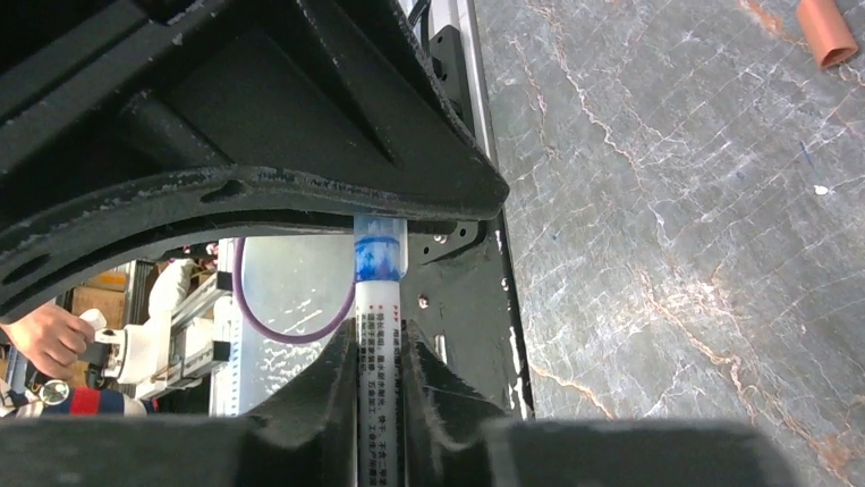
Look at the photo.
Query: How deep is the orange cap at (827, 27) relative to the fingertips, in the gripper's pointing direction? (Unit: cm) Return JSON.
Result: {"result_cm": 13}
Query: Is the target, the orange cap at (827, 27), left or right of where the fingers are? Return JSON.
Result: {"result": "right"}
